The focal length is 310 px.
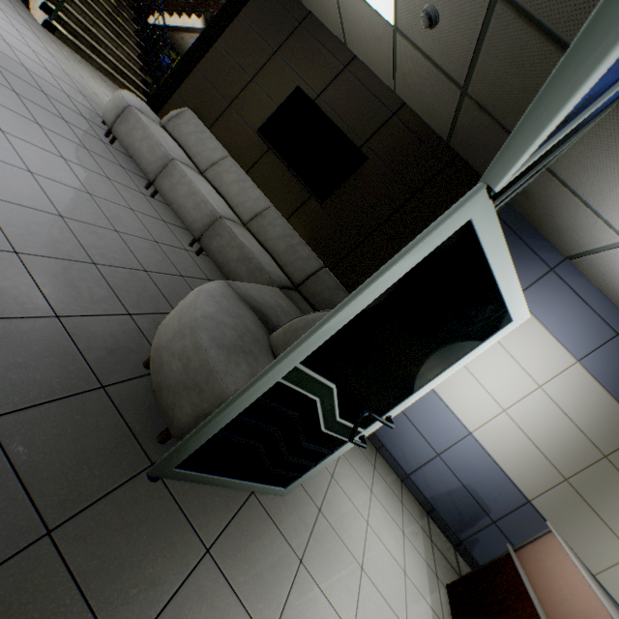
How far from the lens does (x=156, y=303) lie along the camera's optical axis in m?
2.60

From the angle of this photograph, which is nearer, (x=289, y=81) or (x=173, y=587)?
(x=173, y=587)

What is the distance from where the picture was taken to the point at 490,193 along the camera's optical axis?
3.72 feet

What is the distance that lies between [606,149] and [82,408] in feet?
12.1

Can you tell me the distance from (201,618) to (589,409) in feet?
14.3

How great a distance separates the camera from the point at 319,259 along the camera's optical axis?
4.34 m

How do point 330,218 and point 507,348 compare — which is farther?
point 330,218

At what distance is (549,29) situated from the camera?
6.38ft

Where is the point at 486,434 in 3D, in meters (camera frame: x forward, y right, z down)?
(3.89, 2.22, 1.58)

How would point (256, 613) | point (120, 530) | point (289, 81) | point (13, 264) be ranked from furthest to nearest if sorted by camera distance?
1. point (289, 81)
2. point (13, 264)
3. point (256, 613)
4. point (120, 530)

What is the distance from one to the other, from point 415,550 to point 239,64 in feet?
22.2

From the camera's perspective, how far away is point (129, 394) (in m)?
1.79

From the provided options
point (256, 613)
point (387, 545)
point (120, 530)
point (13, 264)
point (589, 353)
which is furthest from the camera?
point (589, 353)

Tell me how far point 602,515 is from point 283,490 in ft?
13.2

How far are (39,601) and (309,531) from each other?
1.57 m

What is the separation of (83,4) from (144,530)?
1032 centimetres

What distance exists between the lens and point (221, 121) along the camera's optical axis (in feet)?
15.8

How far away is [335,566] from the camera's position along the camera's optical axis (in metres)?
2.12

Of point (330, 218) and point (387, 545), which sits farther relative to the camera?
point (330, 218)

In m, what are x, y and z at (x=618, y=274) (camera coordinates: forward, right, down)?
(3.08, 3.08, -0.35)

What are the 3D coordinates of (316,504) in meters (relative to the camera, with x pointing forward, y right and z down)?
(2.42, 0.06, 1.53)

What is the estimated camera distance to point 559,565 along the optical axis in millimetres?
2547

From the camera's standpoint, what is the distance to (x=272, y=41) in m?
4.59
